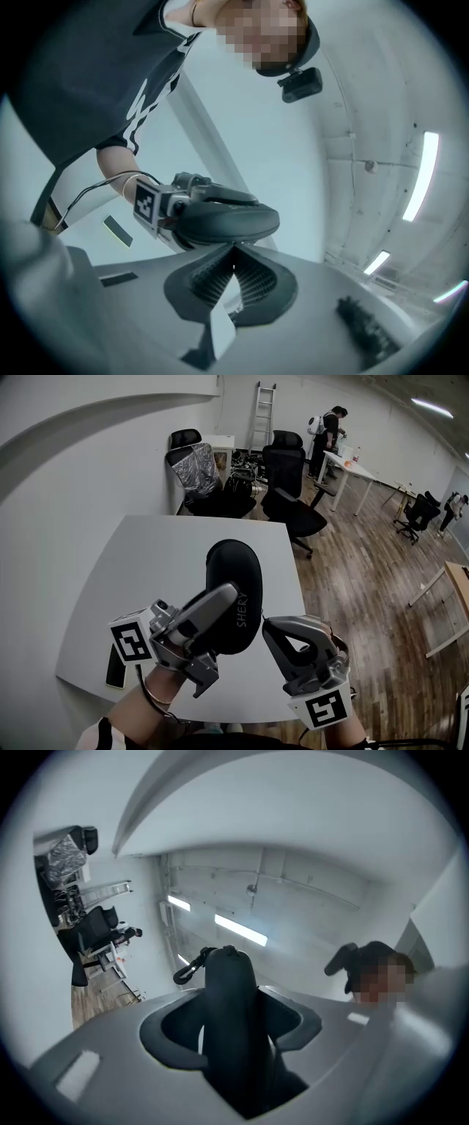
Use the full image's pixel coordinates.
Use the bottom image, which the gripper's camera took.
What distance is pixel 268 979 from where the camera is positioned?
287.1cm

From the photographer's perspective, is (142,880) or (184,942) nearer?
(142,880)

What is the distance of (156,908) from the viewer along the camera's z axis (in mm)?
4197

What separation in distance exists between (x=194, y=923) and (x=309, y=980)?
12.862 feet

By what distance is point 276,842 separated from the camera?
1.093 m

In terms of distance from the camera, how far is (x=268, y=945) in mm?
2491

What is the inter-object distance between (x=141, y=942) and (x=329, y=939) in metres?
6.300

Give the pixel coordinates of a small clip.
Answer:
(189, 967)

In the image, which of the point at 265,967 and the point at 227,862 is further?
the point at 265,967

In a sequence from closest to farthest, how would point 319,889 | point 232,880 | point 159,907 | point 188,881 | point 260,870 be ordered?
1. point 319,889
2. point 260,870
3. point 232,880
4. point 188,881
5. point 159,907

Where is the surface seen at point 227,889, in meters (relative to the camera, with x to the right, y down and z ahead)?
(-0.087, -1.073, 2.531)

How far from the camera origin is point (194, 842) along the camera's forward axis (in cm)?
159.5

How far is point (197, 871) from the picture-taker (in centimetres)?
283.6

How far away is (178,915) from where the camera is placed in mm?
4439

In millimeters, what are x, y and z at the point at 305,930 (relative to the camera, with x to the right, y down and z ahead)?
(1376, -99, 1835)

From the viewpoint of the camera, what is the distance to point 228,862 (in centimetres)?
203.2

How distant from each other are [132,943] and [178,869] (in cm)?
354.6

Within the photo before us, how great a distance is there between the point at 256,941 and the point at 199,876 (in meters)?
2.428
